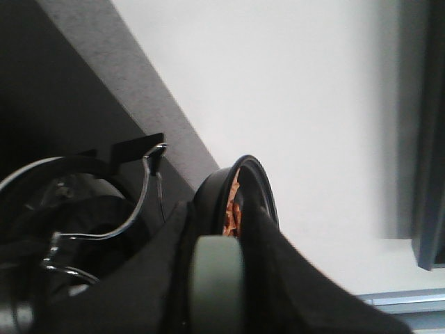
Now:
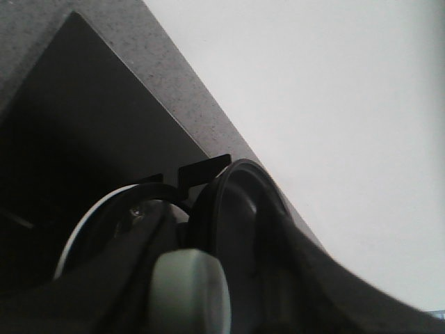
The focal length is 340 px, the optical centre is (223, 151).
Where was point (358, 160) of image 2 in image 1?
[295, 153]
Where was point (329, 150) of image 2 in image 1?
[270, 142]
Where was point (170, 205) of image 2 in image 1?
[100, 180]
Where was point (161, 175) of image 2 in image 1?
[95, 150]
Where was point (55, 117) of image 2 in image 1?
out of view
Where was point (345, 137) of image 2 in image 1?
[284, 131]
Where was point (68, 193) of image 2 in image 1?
out of view
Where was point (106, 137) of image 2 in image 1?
[39, 108]
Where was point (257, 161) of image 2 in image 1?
[203, 147]
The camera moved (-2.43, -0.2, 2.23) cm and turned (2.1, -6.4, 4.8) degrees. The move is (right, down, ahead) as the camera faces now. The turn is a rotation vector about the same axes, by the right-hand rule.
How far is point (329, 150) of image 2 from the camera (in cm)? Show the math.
Same point in image 1: (270, 142)
Lens distortion: small
Corrected for the turn = (270, 142) rotated by (-2.1, 6.4, -4.8) degrees = (309, 149)
Shift in x = 309 − 329 = -20 px
Pixels from centre = 309 − 223 = 86 px
Depth = (focal length × move right − pixels from centre × move ahead) ÷ shift = (340 × (-2.43) − 86 × 2.23) ÷ (-20) = (-826.2 − 191.78) ÷ (-20) = -1017.98 ÷ (-20) = 50.9 cm
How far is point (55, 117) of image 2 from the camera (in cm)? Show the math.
Same point in image 1: out of view, so can't triangulate
Estimated depth ≈ 22.0 cm
